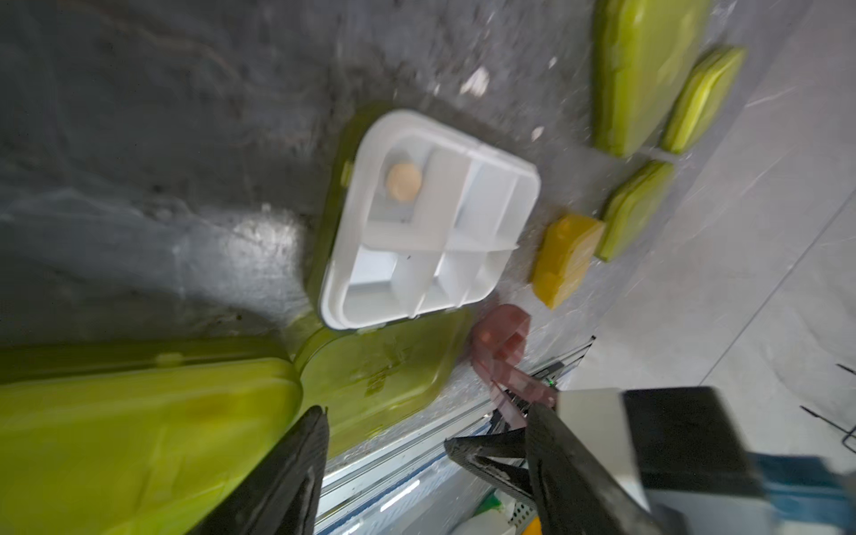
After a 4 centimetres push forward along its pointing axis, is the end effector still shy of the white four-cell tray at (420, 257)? nope
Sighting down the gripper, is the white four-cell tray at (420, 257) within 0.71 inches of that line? nope
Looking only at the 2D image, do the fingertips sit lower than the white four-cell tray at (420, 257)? yep
